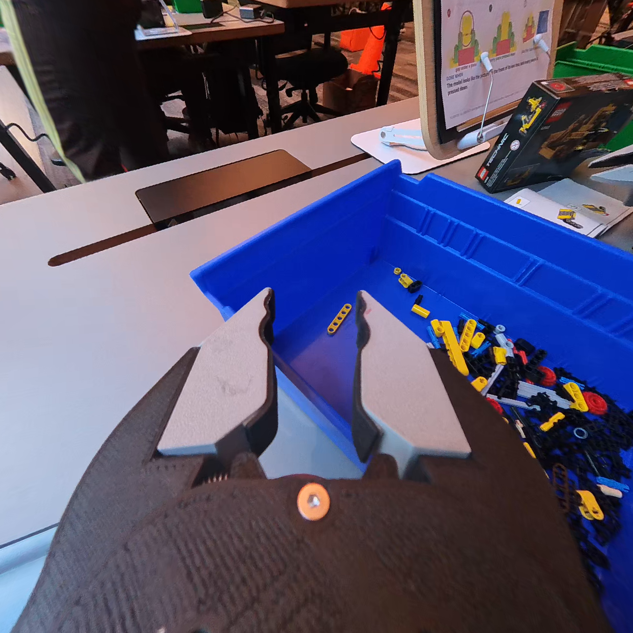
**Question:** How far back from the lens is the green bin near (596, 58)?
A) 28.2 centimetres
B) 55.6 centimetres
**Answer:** B) 55.6 centimetres

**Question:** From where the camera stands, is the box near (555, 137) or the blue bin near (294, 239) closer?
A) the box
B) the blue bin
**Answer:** B) the blue bin

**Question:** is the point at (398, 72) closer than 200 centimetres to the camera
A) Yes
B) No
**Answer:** B) No

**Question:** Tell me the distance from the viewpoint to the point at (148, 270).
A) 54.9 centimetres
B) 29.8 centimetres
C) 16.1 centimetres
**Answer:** B) 29.8 centimetres

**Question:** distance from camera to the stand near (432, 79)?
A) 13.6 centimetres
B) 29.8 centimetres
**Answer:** B) 29.8 centimetres

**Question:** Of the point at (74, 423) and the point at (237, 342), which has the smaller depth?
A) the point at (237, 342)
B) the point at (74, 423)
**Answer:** A) the point at (237, 342)

